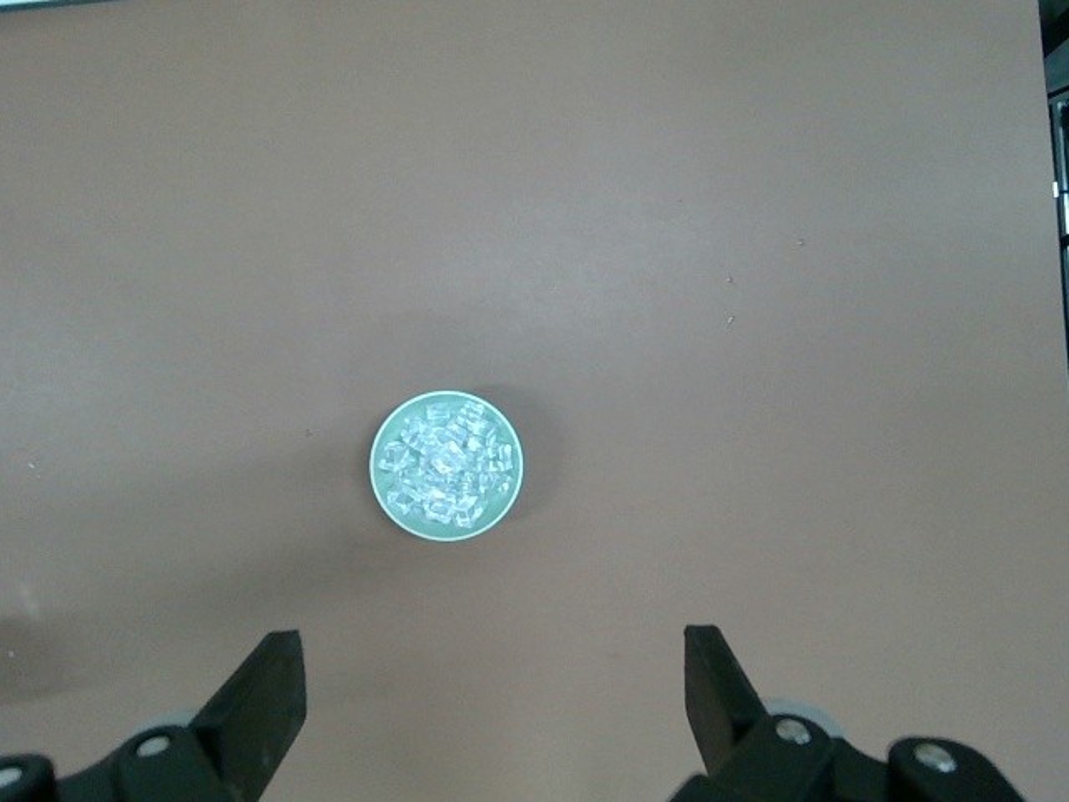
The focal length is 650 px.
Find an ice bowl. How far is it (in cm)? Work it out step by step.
Location: (446, 466)
Endpoints: (369, 466), (523, 466)
Size in pixels = 523 - 369 = 154 px
True size ≈ 13.5 cm
Distance = focal length × true size / size in pixels = 650 × 13.5 / 154 = 57.0 cm
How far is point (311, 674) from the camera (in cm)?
62.9
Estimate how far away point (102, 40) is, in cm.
56.1
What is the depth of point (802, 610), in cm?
66.8
